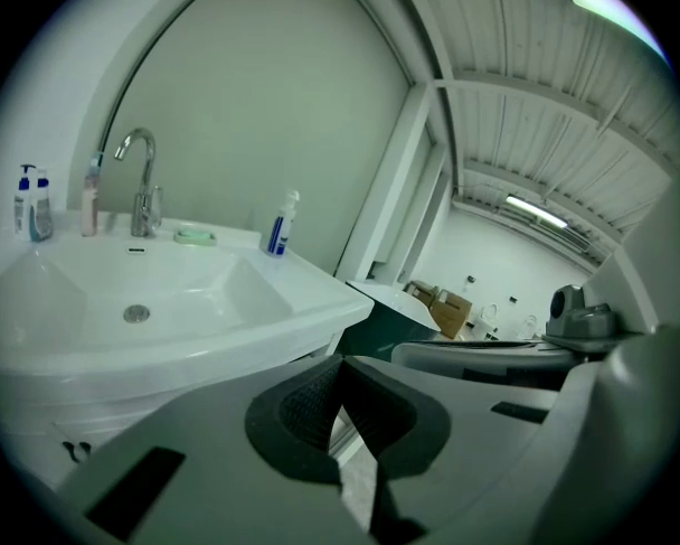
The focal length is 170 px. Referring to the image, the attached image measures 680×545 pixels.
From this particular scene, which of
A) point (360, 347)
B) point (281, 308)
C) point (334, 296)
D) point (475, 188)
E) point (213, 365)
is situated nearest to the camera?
point (213, 365)

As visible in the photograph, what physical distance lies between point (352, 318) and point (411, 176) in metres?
2.055

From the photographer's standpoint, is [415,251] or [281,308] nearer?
[281,308]

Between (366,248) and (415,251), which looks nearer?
(366,248)

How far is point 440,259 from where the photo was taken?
3.771 m

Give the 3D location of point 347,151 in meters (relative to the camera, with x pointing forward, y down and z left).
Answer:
(0.981, -0.802, -0.048)

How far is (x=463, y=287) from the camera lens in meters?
3.499

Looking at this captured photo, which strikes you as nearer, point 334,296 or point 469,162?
point 334,296

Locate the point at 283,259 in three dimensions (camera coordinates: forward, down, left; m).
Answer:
(0.569, -0.047, 0.196)

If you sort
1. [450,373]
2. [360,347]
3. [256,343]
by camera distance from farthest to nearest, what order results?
[360,347]
[256,343]
[450,373]

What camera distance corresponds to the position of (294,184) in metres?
0.839

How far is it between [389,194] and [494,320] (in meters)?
3.699

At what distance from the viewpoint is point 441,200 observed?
101.94 inches

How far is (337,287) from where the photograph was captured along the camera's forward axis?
0.485 metres

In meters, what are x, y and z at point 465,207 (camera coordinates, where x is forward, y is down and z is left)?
(3.295, -1.532, -2.954)

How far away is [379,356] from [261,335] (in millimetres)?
1102

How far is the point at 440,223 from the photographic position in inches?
124.04

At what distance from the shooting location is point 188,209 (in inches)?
20.47

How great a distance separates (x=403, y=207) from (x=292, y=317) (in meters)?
2.128

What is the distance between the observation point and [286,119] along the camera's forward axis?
618mm

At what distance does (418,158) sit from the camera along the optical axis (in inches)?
68.35

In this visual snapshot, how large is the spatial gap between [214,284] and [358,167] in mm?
1185

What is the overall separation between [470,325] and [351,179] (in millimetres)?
4139
